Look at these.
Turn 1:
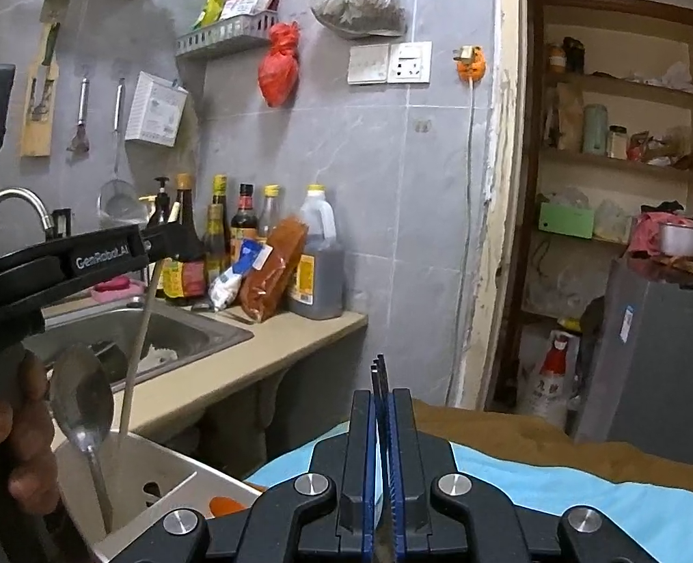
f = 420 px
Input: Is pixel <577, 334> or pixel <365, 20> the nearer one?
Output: Pixel <365, 20>
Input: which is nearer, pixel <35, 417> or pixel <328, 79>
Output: Pixel <35, 417>
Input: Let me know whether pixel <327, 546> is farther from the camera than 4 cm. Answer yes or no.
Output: Yes
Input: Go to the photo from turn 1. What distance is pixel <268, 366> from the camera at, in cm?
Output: About 59.9 cm
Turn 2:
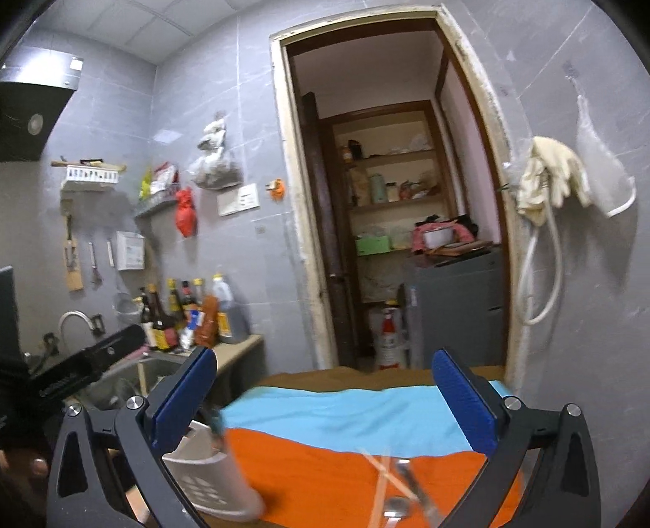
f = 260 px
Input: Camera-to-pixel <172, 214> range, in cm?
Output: About 98.4 cm
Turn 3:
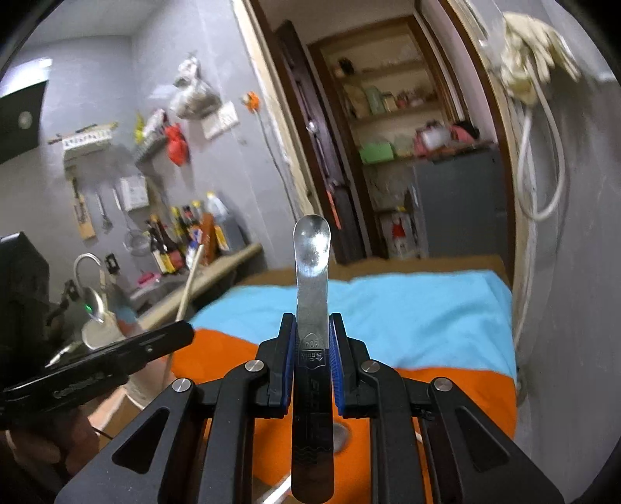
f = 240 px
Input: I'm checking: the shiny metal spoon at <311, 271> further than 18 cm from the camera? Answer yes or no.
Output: No
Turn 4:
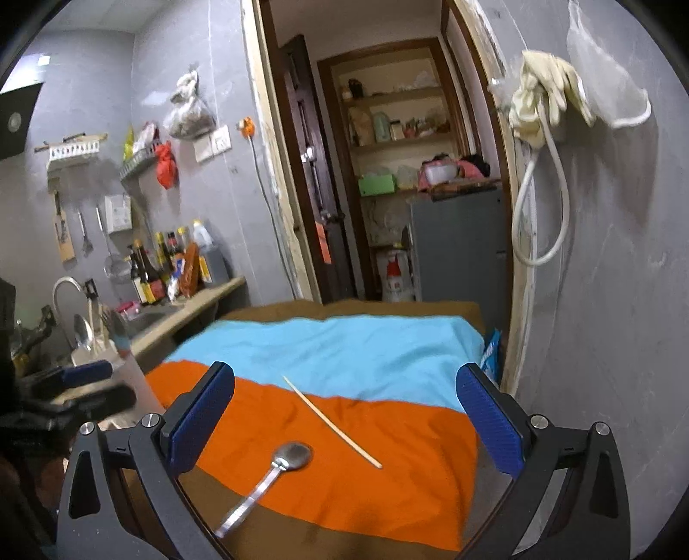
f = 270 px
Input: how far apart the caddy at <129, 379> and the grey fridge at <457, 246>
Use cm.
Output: About 113.1 cm
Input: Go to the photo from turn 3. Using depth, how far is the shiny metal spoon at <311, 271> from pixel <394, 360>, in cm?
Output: About 16.6 cm
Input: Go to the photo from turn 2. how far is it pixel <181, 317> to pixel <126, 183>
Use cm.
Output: About 68.6 cm
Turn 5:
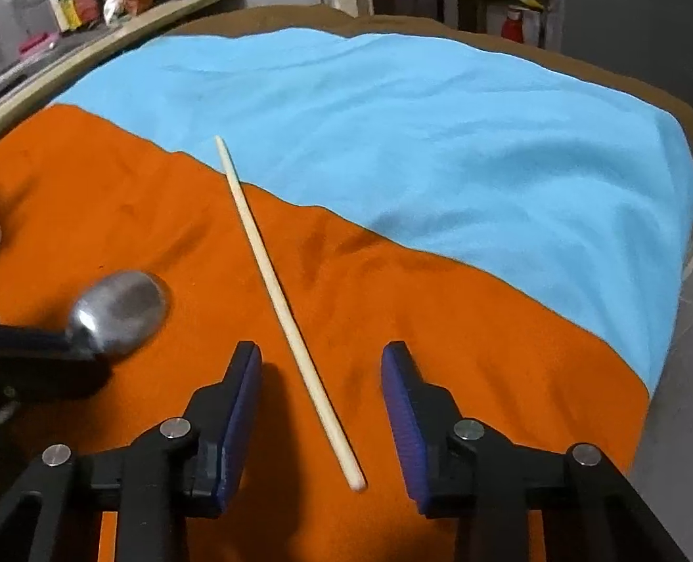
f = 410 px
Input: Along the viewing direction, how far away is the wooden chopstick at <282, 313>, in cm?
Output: About 14.0 cm
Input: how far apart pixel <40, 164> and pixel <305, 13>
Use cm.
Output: About 26.7 cm
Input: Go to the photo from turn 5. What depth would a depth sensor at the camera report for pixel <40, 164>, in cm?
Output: About 22.4 cm
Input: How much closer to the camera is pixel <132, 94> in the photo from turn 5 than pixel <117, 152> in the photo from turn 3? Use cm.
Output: 54.6 cm
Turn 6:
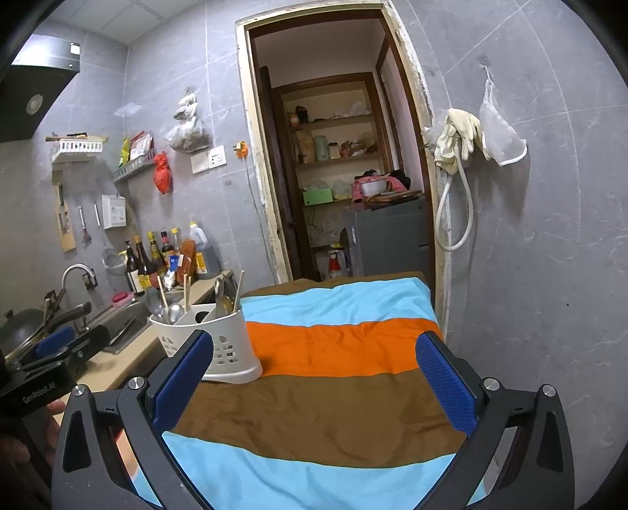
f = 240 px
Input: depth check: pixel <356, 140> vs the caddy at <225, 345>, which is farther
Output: Pixel <356, 140>
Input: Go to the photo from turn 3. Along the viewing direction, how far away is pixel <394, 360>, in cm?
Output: About 22.4 cm
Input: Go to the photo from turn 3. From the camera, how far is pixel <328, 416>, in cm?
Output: About 8.0 cm
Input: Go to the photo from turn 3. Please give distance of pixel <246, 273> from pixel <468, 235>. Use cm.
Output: About 101.6 cm
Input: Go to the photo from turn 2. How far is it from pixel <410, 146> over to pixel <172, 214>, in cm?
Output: About 178.8 cm
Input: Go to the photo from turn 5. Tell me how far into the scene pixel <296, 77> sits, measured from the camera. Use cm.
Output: About 22.1 cm
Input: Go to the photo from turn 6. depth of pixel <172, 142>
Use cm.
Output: About 81.3 cm
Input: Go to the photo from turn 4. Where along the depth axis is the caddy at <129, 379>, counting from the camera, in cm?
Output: About 21.3 cm
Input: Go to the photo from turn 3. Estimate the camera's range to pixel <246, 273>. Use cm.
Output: About 100.6 cm
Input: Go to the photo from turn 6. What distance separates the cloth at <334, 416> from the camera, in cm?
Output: About 26.8 cm
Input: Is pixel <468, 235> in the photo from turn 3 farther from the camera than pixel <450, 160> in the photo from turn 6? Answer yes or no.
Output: Yes
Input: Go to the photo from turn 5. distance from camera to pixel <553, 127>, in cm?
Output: About 16.2 cm
